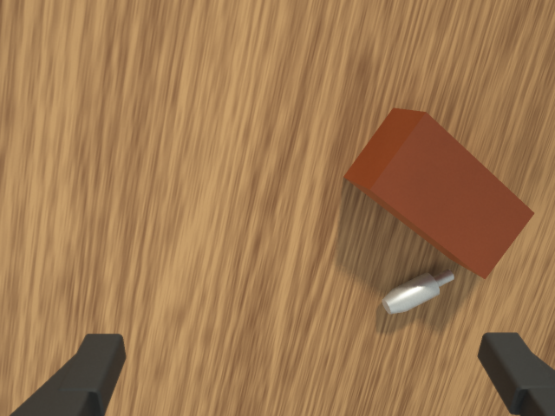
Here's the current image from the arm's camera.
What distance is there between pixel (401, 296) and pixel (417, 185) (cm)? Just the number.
5.7

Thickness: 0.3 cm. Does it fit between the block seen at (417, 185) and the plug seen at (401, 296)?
yes

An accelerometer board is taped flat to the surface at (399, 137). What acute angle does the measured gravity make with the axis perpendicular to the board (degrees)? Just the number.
90

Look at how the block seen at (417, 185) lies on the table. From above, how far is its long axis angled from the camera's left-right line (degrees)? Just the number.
37

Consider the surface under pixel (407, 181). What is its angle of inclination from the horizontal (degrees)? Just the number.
0

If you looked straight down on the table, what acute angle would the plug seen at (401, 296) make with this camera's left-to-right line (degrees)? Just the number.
20

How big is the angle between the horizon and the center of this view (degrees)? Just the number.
67

